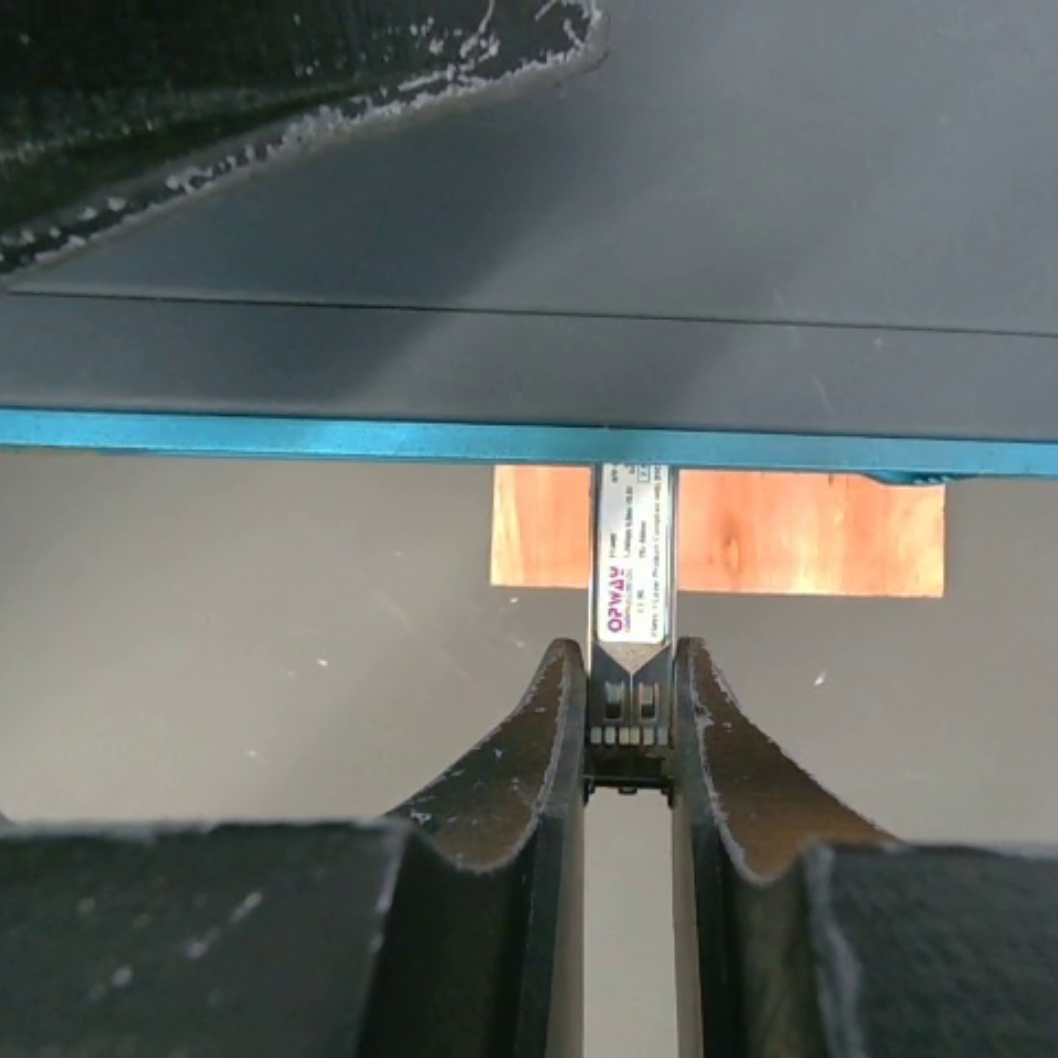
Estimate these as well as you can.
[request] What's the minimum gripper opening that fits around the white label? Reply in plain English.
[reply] Edge to edge, the white label spans 1.1 centimetres.
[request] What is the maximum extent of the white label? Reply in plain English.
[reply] At its longest, the white label measures roughly 2.7 centimetres.
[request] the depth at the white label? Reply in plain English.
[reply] The range from the camera to the white label is 12.9 centimetres.
